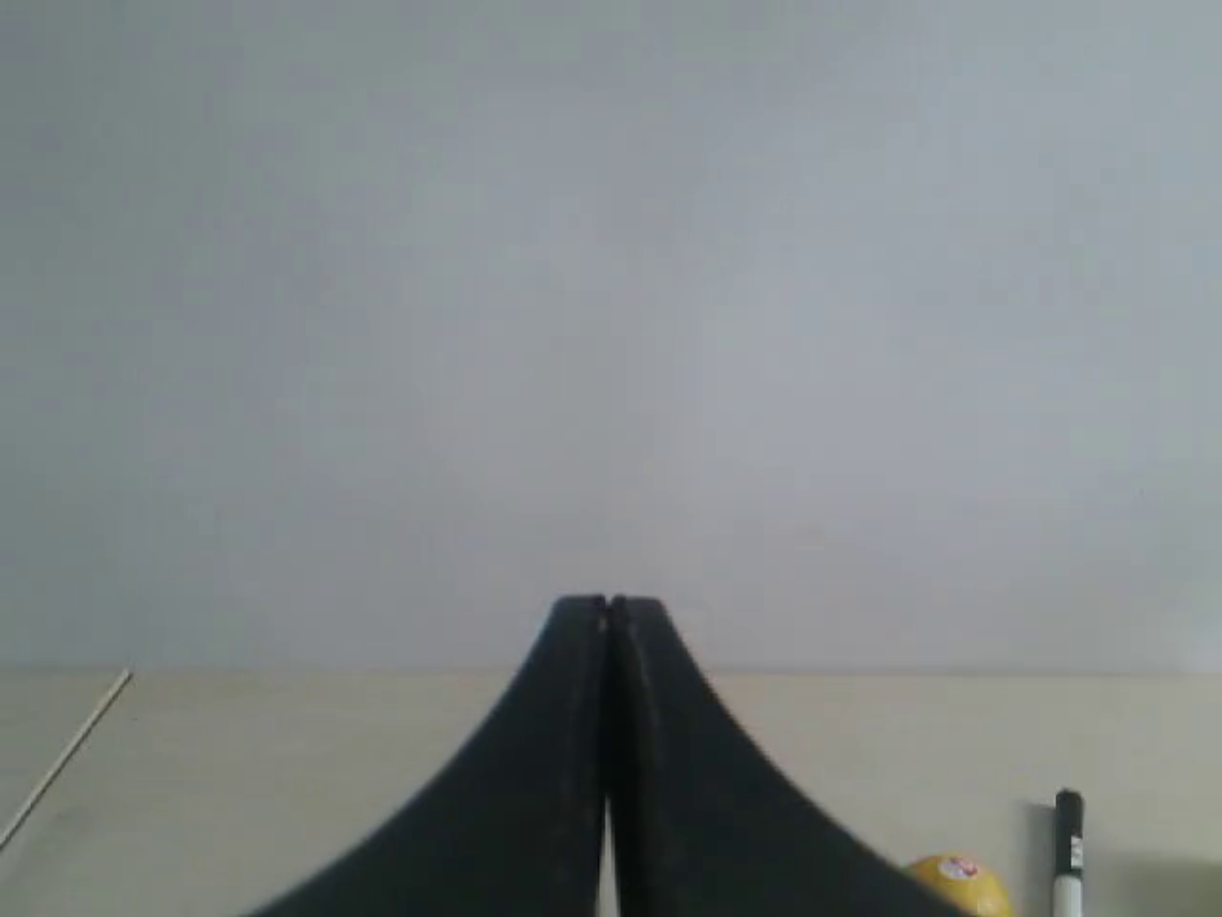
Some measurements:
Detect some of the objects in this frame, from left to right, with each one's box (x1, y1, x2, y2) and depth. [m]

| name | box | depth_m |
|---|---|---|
| yellow fruit | [905, 854, 1012, 917] | 0.481 |
| black and white marker | [1052, 789, 1085, 917] | 0.594 |

